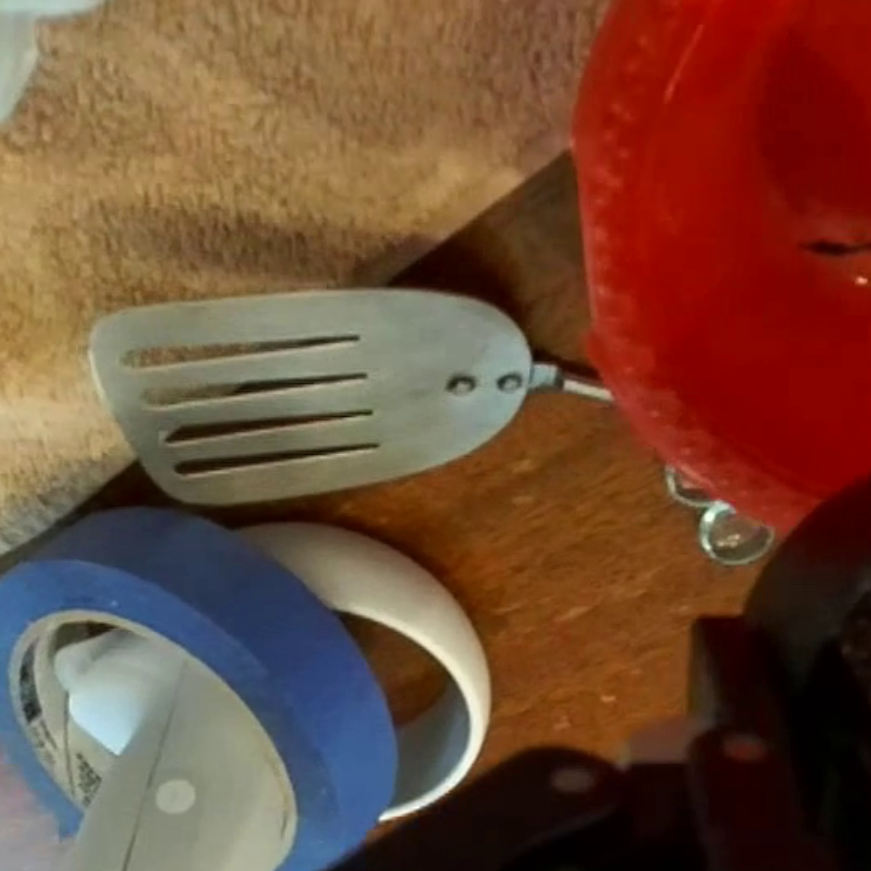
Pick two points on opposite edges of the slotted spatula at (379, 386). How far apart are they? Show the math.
Actual span ≈ 9.4 cm
Endpoints: (110, 413), (555, 370)
Span in the image = √((555 - 110)² + (413 - 370)²) = 447 px
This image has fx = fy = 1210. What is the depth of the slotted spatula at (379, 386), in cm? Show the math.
Distance from the camera = focal length × actual span / span in the image = 1210 × 9.4 / 447 = 25.4 cm
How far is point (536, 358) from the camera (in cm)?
27.0
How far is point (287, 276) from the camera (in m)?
0.254
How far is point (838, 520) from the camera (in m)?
0.162
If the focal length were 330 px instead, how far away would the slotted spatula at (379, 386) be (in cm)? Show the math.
Distance from the camera = focal length × actual span / span in the image = 330 × 9.4 / 447 = 6.9 cm
